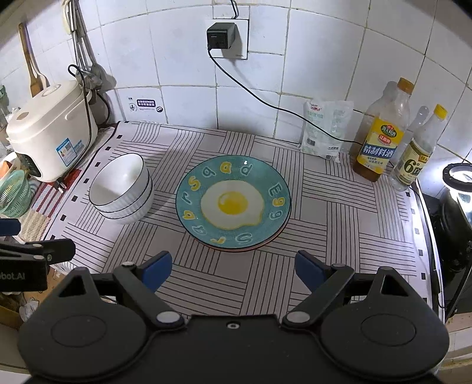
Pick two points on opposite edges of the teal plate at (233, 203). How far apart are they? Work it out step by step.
True size ≈ 19.4 cm
Opposite edges: (175, 203), (291, 203)
Size in the image = 291 − 175 = 116 px
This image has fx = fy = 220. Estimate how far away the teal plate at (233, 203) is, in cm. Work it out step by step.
Depth = focal length × true size ÷ size in the image = 220 × 19.4 ÷ 116 = 36.8 cm
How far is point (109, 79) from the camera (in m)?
0.47
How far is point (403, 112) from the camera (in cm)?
30.9
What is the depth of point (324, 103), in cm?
40.1
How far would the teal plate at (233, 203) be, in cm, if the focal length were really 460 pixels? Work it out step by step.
Depth = focal length × true size ÷ size in the image = 460 × 19.4 ÷ 116 = 76.9 cm
